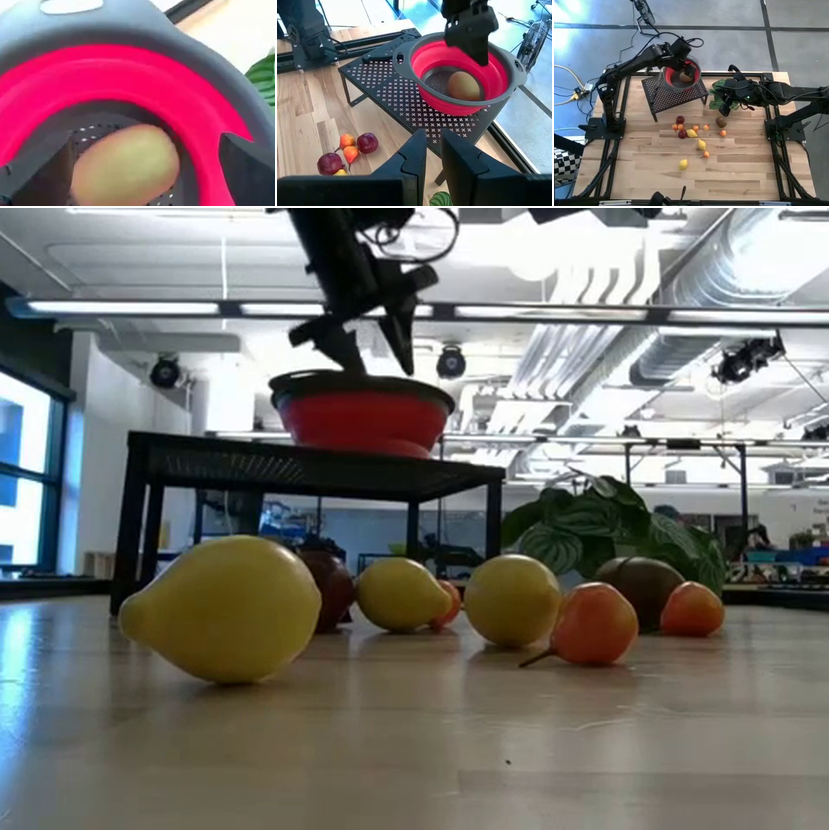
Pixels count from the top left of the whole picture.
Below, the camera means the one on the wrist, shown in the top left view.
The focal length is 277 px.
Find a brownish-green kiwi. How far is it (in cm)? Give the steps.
Location: (123, 169)
Opposite edges: (76, 202), (171, 140)
Size in the image = √((171 − 76)² + (202 − 140)²) = 113 px
Real size ≈ 7.1 cm
Depth = focal length × real size ÷ size in the image = 277 × 7.1 ÷ 113 = 17.4 cm
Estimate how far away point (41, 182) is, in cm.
7.2
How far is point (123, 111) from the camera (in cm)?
20.7
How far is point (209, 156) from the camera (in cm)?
18.3
